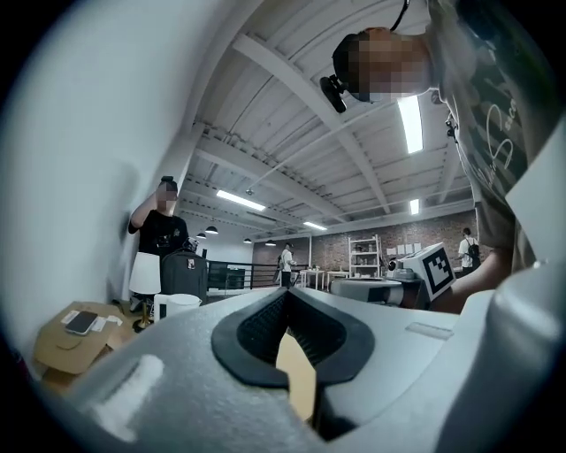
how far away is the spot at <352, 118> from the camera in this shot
4.5 ft.

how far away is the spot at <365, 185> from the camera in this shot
9.3 ft.

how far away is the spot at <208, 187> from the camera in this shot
11.1 ft.

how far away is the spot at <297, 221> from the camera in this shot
16.9 ft.

